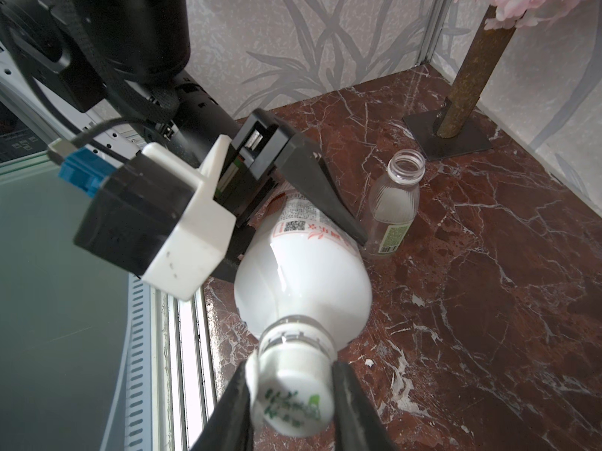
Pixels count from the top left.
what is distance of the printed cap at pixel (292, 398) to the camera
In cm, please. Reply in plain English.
The printed cap at pixel (292, 398) has a depth from the camera of 7.8 cm.
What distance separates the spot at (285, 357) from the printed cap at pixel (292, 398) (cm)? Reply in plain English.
Measured point to point, the spot at (285, 357) and the printed cap at pixel (292, 398) are 1.1 cm apart.
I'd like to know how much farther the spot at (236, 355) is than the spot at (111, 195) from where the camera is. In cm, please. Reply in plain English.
Measured from the camera, the spot at (236, 355) sits behind the spot at (111, 195) by 30.9 cm.
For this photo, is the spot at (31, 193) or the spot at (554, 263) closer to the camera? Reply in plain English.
In the depth comparison of the spot at (31, 193) and the spot at (554, 263), the closer one is the spot at (554, 263).
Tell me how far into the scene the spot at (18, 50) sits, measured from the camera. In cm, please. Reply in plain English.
Relative to the camera, the spot at (18, 50) sits at a depth of 15.5 cm.
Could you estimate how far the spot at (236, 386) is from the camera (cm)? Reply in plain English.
The camera's distance to the spot at (236, 386) comes out to 7.7 cm.
